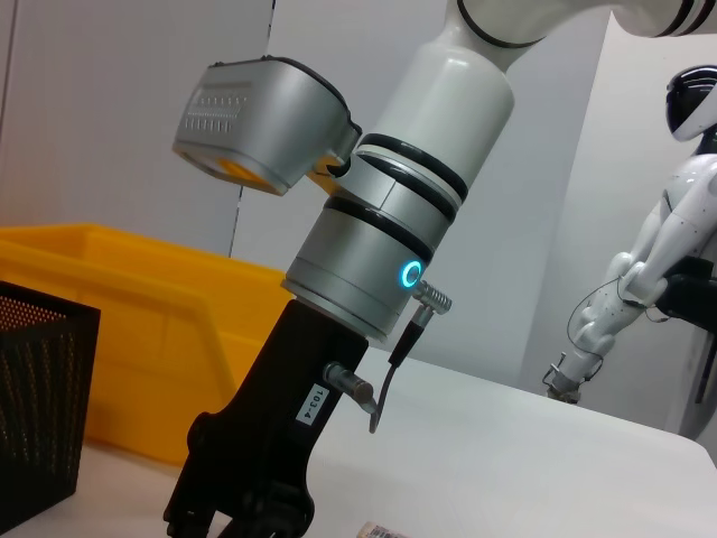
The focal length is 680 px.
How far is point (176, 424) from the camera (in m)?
0.44
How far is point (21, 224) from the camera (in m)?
0.55
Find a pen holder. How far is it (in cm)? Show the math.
Position in the image: (39, 405)
Edges: (49, 295), (49, 507)
Span in the image = 507 − 295 = 212 px
True span ≈ 11.6 cm
Distance from the camera = focal length × true span ÷ span in the image = 680 × 11.6 ÷ 212 = 37.2 cm
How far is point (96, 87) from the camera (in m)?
0.59
